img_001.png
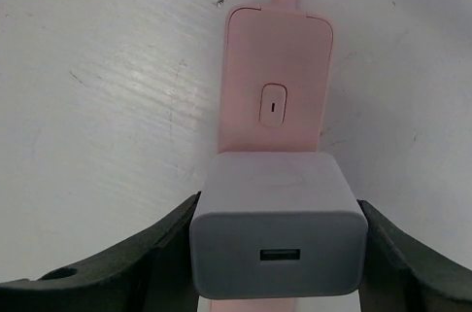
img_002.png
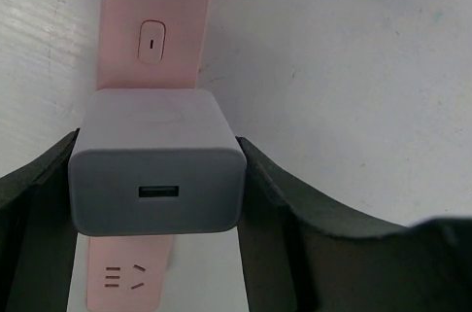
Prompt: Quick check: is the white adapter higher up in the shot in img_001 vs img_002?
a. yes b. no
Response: b

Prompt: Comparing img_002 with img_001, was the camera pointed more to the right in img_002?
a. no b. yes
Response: b

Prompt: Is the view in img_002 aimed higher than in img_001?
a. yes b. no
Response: b

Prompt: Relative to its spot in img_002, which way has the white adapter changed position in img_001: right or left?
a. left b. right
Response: b

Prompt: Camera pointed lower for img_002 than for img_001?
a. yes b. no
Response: a

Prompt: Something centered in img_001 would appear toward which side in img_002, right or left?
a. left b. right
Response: a

